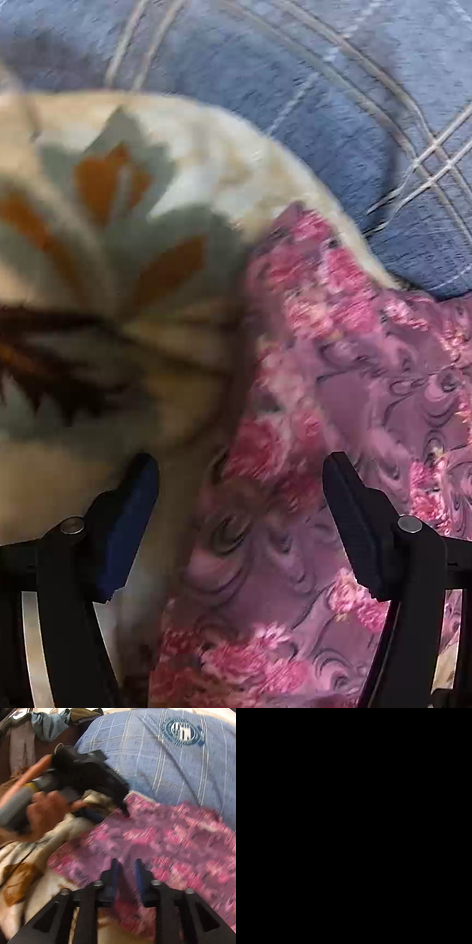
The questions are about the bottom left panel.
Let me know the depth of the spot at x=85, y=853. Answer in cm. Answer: 16.4
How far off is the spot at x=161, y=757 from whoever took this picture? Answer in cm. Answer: 27.5
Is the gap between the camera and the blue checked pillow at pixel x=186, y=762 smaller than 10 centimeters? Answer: No
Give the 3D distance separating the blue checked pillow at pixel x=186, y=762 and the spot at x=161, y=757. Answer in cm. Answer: 7.9
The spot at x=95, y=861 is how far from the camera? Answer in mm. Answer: 151
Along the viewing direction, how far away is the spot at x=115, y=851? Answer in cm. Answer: 16.1
